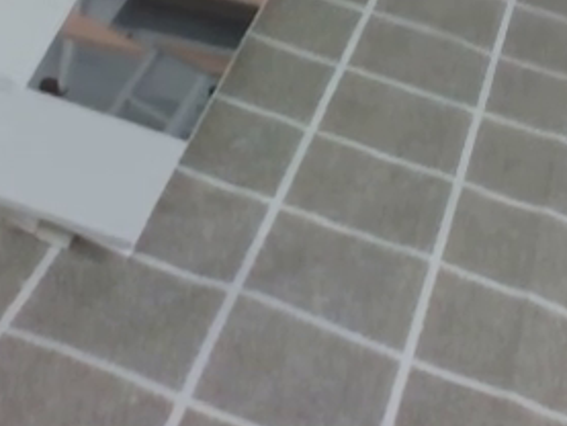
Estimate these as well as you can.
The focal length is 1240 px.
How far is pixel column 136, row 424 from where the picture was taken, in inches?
11.8 inches

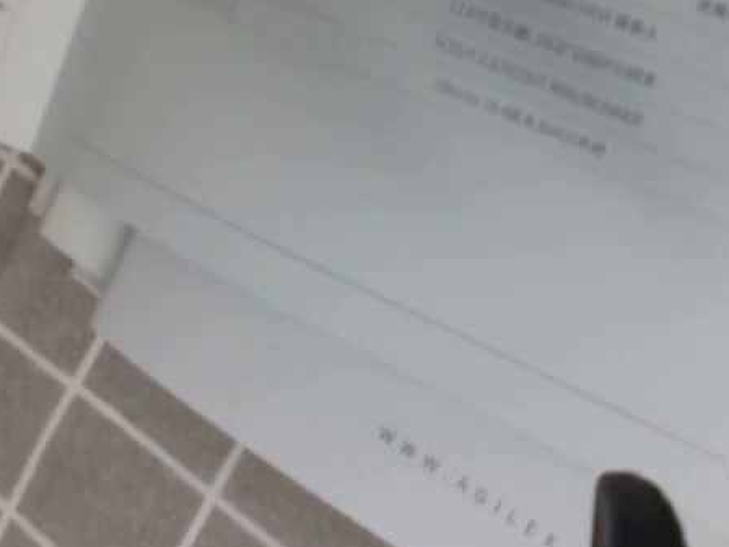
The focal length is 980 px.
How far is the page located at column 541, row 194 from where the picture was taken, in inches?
8.0 inches

